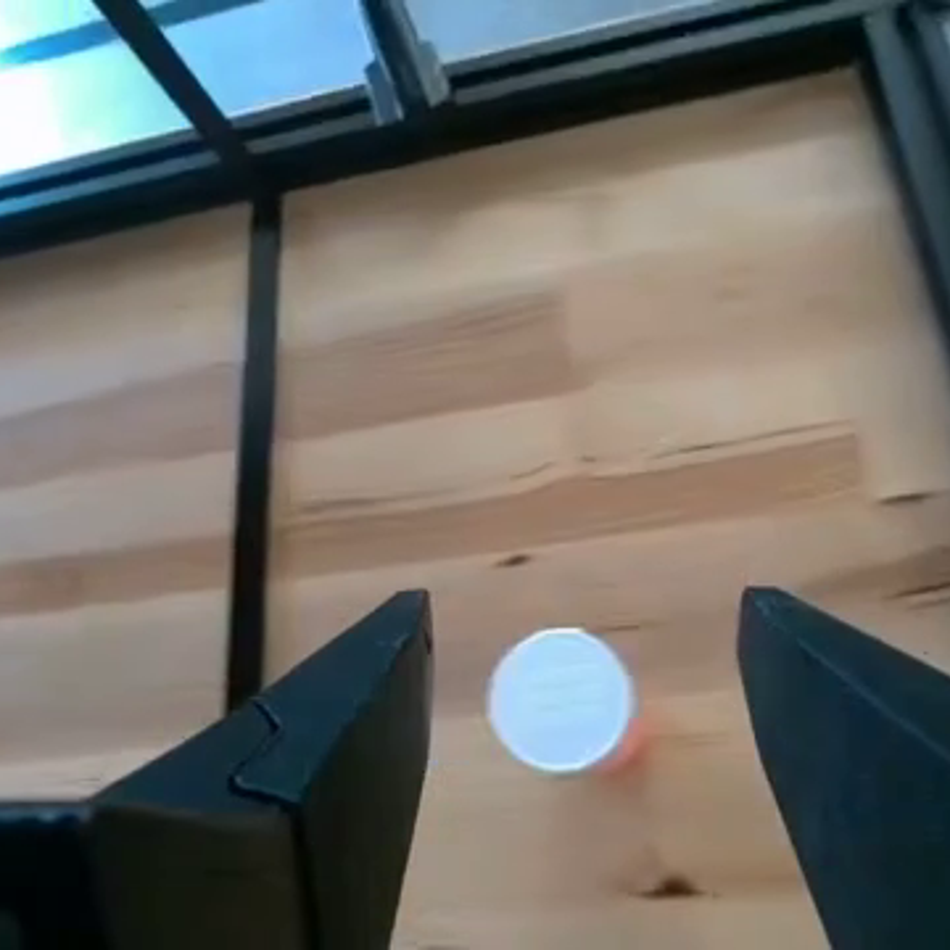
Keeping the white cap near [550, 737] visible while masking the black frame rail near [716, 48], from which side of the image should a card slide in: right or left?
Answer: right
If I tell the robot to shift its gripper leftward in the camera frame, will that help it reach the black frame rail near [716, 48]?
Answer: no
If the white cap near [550, 737] and the black frame rail near [716, 48] were slid sideways until both sat on one line of sight from the camera, which would block the view of the other, the black frame rail near [716, 48] or the white cap near [550, 737]?
Answer: the white cap
Reading the photo row by row from the bottom, which of the white cap near [550, 737] or the black frame rail near [716, 48] would you reach first?
Answer: the white cap
Moving your eyes upward from the bottom of the picture, which do you hit first: the black frame rail near [716, 48] or the white cap near [550, 737]?
Answer: the white cap
